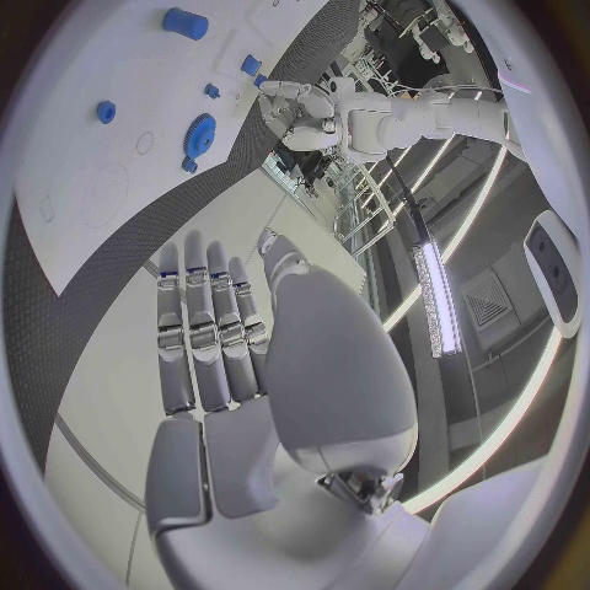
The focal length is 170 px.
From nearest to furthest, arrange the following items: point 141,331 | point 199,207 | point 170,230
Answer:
point 170,230 → point 199,207 → point 141,331

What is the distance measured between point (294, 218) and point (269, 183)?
0.335 m

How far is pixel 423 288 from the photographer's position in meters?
0.533

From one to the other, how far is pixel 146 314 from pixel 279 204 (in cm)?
123.3

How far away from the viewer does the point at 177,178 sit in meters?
0.229

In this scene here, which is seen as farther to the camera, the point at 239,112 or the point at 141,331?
the point at 141,331

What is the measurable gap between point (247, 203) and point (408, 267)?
2616 millimetres

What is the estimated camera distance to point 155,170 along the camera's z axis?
0.535 ft

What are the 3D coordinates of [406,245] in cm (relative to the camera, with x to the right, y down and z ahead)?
(208.5, -71.6, 250.0)

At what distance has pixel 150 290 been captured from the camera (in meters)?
0.769

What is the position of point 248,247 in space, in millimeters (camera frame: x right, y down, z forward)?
(-338, -319, 1350)

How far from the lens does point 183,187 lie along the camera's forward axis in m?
0.274

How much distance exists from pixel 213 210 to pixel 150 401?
3.987 ft

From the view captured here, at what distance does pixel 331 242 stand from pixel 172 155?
1483mm

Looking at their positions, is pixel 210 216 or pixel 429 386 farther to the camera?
pixel 429 386

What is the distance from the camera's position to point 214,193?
1.498 feet

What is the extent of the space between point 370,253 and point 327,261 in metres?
2.119

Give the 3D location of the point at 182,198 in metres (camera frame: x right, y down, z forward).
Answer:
(-0.234, -0.170, 0.298)

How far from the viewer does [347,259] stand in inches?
62.01

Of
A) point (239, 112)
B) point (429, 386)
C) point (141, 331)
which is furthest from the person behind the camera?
point (429, 386)

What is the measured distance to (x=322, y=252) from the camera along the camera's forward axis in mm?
1520

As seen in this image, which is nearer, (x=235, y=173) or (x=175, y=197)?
(x=175, y=197)

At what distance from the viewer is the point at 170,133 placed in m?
0.143
